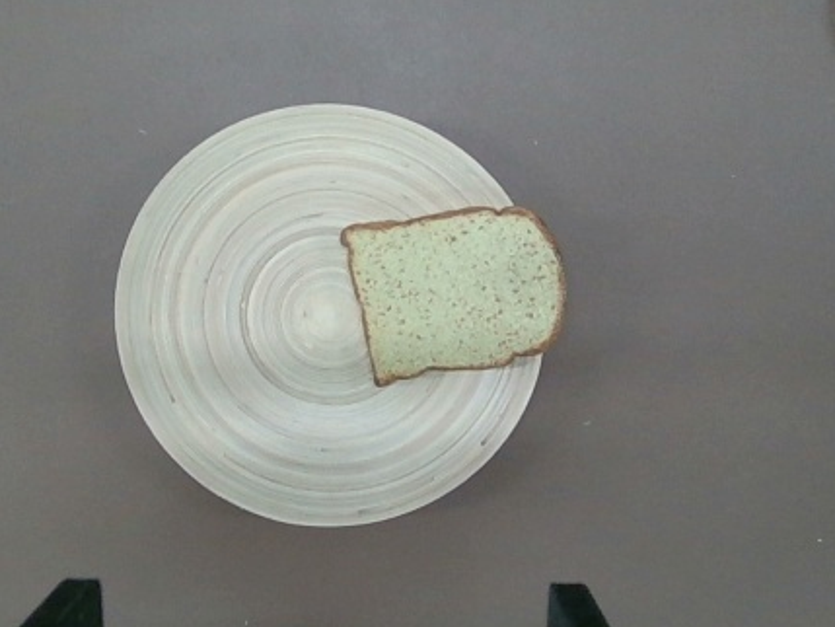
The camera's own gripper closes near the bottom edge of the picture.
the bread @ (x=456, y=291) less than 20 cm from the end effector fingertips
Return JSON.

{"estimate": false}

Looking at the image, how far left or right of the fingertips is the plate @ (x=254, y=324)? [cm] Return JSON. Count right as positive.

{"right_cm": -7.9}

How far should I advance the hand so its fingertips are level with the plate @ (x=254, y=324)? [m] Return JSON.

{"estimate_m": 0.390}

